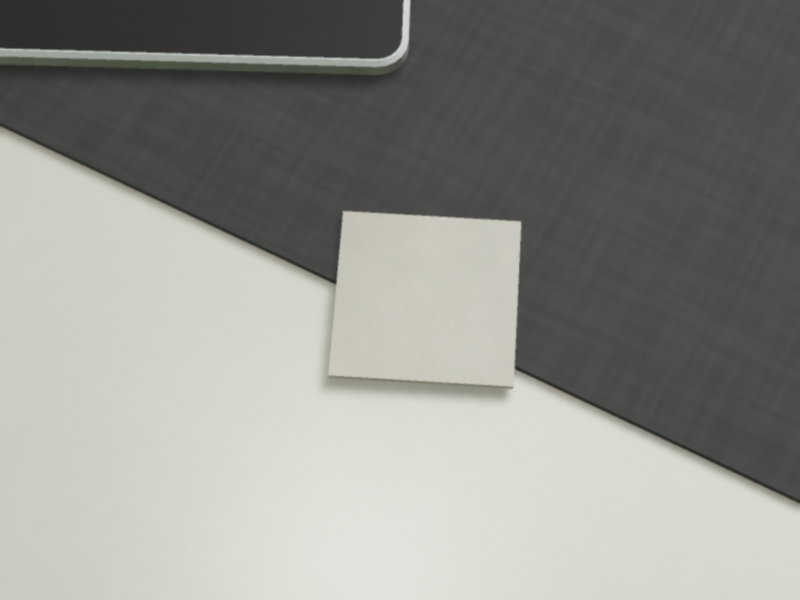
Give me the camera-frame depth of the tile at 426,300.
23.2 inches
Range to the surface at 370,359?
22.8 inches
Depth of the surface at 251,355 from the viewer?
23.1 inches
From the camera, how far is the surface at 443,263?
23.4 inches
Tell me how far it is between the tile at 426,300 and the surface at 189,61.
4.5 inches
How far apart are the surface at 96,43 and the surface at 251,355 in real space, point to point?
4.7 inches
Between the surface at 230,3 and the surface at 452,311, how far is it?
5.2 inches
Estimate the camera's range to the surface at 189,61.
24.4 inches
